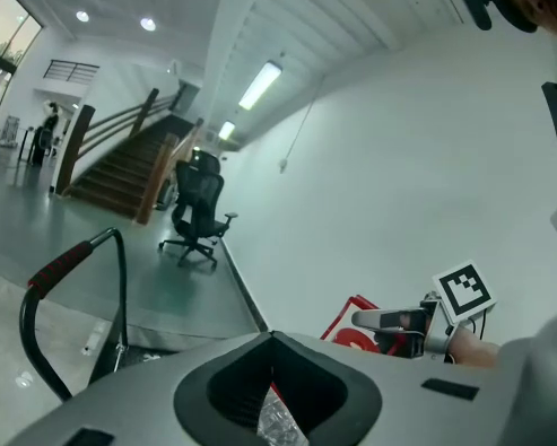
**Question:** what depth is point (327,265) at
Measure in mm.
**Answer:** 905 millimeters

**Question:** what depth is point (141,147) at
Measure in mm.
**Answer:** 3082 millimeters

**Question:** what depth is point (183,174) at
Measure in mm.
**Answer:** 1398 millimeters

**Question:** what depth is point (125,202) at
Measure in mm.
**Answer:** 2034 millimeters

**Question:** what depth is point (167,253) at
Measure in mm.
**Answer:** 1600 millimeters

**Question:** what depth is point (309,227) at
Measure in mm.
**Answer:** 1155 millimeters

